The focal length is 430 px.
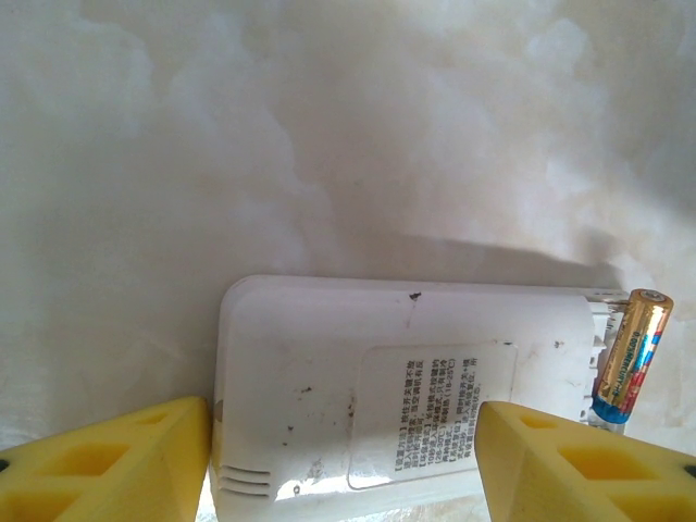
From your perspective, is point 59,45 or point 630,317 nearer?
point 59,45

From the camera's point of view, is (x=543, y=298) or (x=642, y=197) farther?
(x=642, y=197)

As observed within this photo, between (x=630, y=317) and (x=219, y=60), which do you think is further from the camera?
(x=630, y=317)

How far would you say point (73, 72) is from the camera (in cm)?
7.7

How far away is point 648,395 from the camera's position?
0.15 m

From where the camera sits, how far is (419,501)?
98mm

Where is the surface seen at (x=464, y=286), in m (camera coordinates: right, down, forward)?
(0.029, 0.005, 0.101)

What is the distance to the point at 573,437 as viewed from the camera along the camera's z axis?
0.238ft

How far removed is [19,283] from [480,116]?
109 mm

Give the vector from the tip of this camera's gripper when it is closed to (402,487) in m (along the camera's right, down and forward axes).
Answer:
(0.013, 0.016, 0.001)

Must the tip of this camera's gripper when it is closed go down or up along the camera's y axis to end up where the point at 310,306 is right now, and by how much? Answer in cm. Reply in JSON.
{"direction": "up", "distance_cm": 2.6}

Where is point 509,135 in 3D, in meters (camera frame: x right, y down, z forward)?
(0.045, -0.035, 0.114)

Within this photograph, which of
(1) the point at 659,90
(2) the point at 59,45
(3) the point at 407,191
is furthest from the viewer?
(1) the point at 659,90

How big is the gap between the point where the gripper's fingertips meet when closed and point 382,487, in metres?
0.02

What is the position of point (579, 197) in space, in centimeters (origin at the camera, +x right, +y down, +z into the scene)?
(7.1, -2.0, 12.7)

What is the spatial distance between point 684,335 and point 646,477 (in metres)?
0.12

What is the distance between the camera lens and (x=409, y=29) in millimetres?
100

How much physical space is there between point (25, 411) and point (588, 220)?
151mm

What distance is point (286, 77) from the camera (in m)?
0.09

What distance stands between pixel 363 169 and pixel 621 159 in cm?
8.8

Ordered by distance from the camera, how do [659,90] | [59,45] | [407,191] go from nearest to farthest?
[59,45] → [407,191] → [659,90]

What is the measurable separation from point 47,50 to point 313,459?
0.09m

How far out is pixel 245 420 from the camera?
82 millimetres

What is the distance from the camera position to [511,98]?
113 millimetres

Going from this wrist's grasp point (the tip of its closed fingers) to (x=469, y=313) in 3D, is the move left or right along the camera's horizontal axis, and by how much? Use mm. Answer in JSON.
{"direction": "right", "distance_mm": 28}

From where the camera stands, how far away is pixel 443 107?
0.347 ft
